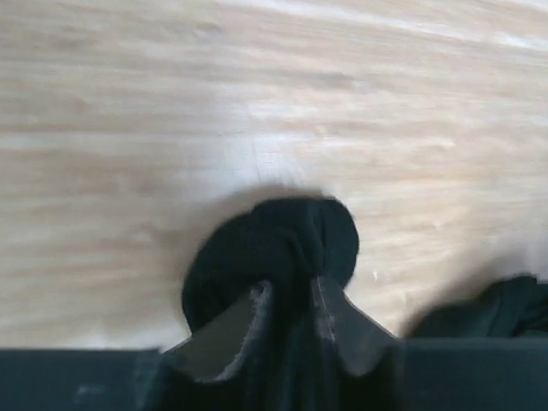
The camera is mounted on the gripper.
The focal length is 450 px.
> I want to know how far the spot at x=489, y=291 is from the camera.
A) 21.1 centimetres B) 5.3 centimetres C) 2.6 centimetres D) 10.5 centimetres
A
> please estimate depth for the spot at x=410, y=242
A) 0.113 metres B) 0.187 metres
B
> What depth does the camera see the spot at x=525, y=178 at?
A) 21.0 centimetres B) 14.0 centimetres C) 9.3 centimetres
A
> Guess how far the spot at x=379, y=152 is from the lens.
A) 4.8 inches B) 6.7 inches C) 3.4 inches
B
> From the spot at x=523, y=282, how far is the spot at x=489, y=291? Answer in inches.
0.7 inches
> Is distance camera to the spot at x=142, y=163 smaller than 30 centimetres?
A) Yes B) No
A
